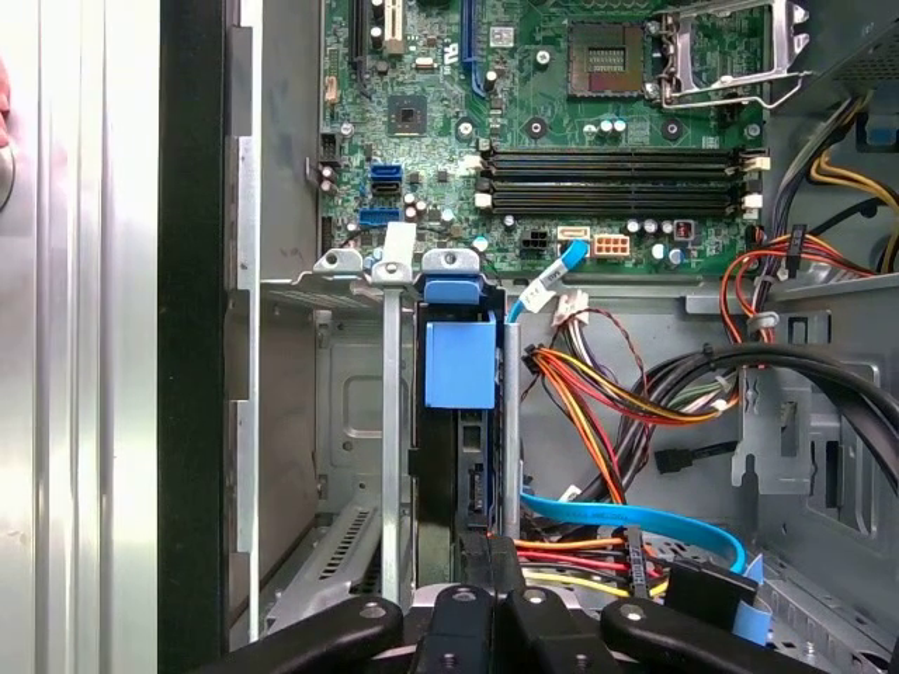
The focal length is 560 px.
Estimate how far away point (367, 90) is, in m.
0.307
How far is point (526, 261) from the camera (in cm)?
30.8
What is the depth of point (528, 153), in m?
0.301
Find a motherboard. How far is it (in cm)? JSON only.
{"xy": [503, 125], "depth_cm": 30.7}
